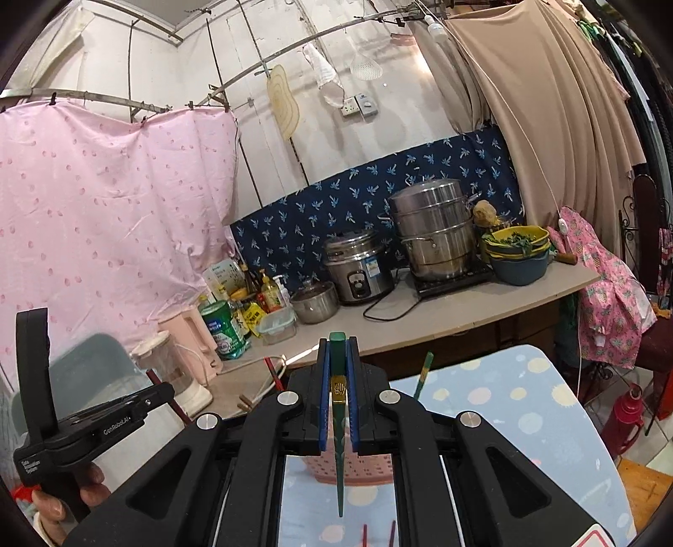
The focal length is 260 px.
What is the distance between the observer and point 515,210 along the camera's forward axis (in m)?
0.900

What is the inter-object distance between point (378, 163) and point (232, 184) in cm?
77.3

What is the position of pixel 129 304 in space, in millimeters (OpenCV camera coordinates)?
(-674, 69, 641)

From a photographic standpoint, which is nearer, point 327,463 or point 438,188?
point 327,463

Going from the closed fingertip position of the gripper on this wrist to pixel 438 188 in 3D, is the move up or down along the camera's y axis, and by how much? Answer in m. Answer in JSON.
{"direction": "up", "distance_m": 0.328}

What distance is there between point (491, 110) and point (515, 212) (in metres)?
0.498

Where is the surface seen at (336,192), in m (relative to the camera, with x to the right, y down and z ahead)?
(-0.009, -0.412, 1.145)

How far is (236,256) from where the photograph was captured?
135.3 centimetres

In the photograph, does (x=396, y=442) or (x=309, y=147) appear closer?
(x=396, y=442)

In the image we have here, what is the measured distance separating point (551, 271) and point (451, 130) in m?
0.840

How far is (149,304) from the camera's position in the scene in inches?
28.76

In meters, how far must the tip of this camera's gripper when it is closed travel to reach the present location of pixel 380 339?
0.616

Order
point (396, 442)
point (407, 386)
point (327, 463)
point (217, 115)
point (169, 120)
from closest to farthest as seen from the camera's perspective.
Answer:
point (396, 442)
point (327, 463)
point (407, 386)
point (169, 120)
point (217, 115)

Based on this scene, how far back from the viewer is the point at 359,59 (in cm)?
84.0

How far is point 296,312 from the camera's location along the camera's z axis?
101.2cm

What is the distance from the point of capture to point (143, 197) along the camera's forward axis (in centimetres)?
76.4

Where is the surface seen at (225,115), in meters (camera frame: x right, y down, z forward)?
(-0.608, -0.905, 1.099)

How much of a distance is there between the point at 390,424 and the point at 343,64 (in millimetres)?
1518

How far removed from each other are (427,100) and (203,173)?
3.822 ft

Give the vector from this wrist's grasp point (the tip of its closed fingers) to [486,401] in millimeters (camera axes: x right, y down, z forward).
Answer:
(280, 189, 270)

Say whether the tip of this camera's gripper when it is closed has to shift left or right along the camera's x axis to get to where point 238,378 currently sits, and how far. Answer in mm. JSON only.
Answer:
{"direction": "left", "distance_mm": 298}

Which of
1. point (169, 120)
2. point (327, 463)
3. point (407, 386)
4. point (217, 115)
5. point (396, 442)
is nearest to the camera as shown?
point (396, 442)

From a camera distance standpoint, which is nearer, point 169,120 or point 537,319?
point 537,319

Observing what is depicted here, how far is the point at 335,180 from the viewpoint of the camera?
1.126 metres

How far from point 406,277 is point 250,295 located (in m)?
0.706

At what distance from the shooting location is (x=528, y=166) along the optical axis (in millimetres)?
809

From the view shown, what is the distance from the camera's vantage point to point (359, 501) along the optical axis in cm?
30.3
